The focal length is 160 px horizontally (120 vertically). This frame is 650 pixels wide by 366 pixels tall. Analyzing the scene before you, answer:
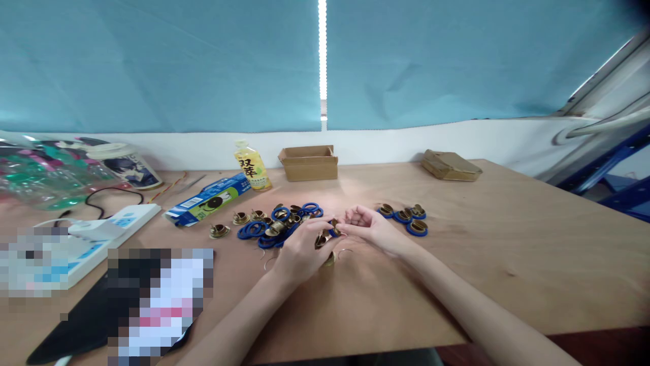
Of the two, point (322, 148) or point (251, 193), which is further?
point (322, 148)

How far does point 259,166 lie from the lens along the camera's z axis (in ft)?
1.472

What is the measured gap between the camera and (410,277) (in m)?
0.270

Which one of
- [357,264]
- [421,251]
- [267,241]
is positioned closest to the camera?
[421,251]

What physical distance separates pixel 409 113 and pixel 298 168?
1.551 feet

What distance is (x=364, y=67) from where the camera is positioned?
46.1cm

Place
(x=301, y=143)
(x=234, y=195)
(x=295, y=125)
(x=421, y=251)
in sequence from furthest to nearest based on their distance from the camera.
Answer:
1. (x=301, y=143)
2. (x=295, y=125)
3. (x=234, y=195)
4. (x=421, y=251)

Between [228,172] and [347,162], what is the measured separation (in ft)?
1.644

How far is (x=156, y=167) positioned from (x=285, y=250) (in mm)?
802

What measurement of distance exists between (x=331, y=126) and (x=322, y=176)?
0.238 meters

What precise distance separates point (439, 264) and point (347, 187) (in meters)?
0.338

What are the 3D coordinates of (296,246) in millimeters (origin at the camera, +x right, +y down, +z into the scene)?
(-46, 115, 210)

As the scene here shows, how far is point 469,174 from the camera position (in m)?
0.509

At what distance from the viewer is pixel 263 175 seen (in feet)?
1.555

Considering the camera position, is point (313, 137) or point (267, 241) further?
point (313, 137)

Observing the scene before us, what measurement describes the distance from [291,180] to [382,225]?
1.270ft

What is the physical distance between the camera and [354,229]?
253 millimetres

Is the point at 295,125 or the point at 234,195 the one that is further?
the point at 295,125

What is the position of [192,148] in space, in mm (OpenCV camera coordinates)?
(-549, -170, 626)

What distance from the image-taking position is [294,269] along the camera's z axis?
0.214 m

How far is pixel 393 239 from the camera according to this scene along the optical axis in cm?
24.7

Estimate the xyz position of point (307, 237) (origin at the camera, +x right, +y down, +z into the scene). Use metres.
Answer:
(-0.032, 0.098, 0.208)

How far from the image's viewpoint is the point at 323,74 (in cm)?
47.2
